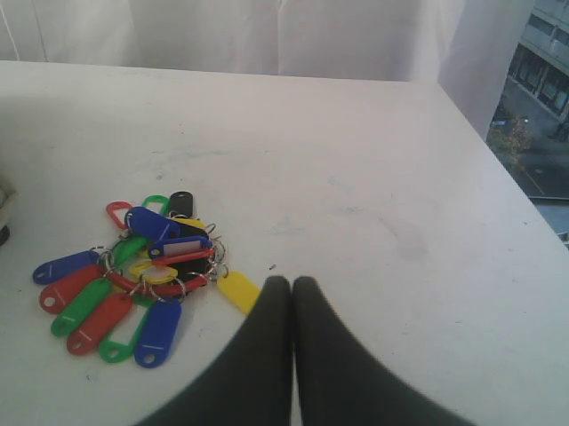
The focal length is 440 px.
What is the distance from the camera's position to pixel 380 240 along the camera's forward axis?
0.396 meters

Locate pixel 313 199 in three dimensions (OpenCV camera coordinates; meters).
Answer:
(0.030, 0.005, 0.442)

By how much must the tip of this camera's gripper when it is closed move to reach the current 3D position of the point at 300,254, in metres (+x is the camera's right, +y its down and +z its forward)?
(0.013, 0.018, 0.254)

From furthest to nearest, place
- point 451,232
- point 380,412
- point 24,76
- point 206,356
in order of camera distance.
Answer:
point 24,76 → point 451,232 → point 206,356 → point 380,412

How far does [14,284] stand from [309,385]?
333 millimetres

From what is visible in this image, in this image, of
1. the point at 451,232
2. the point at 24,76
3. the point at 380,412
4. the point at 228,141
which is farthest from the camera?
the point at 24,76

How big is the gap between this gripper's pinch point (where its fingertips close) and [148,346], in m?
0.197

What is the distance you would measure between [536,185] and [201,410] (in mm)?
2008

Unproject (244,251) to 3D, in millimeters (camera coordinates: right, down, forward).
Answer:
(-34, 49, 374)

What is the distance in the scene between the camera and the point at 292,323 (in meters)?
0.097

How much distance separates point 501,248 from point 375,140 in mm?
212

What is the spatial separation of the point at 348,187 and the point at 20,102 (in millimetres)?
452

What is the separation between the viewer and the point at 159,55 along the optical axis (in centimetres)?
75.6

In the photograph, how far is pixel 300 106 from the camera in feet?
2.060

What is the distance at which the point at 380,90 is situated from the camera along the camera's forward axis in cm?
69.4

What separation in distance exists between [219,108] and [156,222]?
0.946 ft

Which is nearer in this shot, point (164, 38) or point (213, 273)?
point (213, 273)

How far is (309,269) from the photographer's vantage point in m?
0.360

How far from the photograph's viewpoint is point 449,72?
757mm

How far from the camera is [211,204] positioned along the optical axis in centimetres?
42.6

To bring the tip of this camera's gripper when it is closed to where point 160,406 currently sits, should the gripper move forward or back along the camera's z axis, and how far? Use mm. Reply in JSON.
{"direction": "forward", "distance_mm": 140}

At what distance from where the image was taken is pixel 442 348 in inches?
12.01

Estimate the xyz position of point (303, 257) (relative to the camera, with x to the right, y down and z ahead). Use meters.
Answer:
(0.017, 0.054, 0.371)

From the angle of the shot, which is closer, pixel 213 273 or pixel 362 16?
pixel 213 273

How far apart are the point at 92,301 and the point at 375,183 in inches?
11.77

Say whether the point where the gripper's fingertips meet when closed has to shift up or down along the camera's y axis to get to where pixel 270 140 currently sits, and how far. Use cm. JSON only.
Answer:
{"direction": "up", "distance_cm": 10.0}
